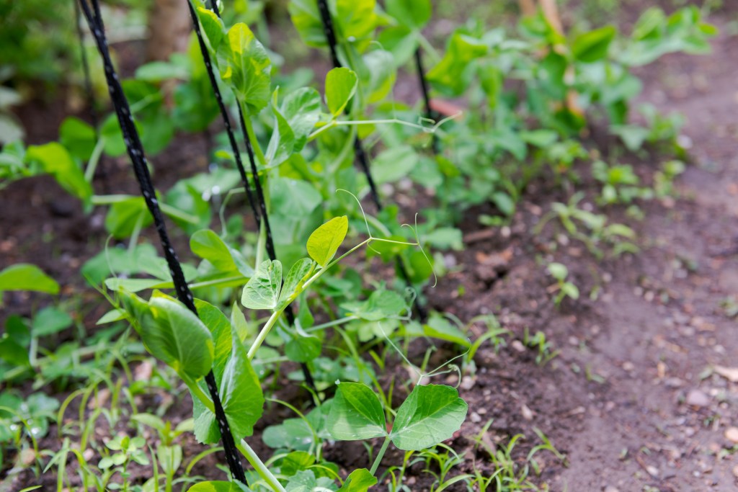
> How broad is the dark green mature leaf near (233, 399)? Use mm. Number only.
36
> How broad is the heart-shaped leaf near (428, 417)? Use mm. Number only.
31
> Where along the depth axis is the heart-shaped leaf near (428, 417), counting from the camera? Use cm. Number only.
49.4
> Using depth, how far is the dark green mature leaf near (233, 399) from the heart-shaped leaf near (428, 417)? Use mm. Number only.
104
